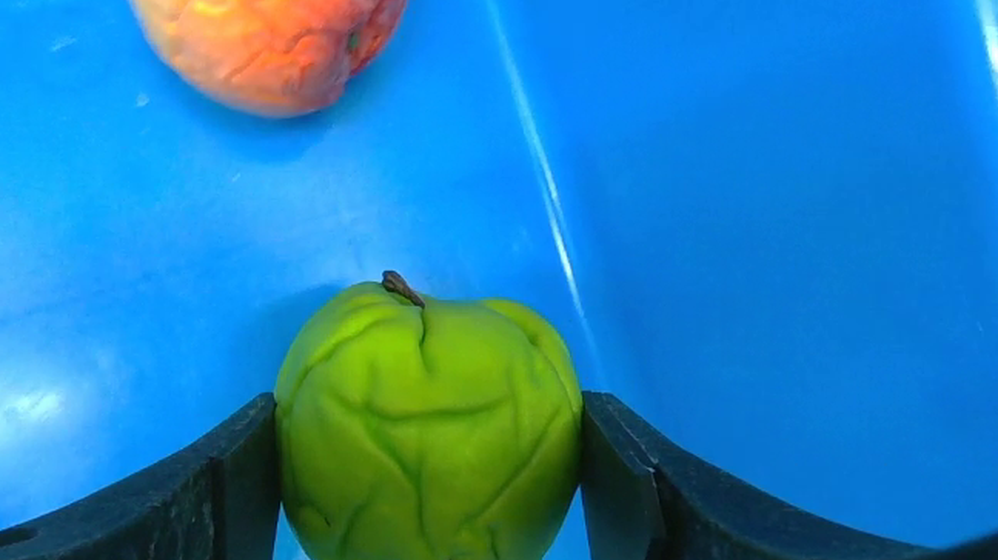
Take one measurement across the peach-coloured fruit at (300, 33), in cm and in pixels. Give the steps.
Real span ≈ 5.8 cm
Edges: (145, 33), (395, 33)
Span in the image = 395 - 145 = 250 px
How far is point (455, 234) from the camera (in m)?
0.20
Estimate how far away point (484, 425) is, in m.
0.11
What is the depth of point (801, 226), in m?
0.14
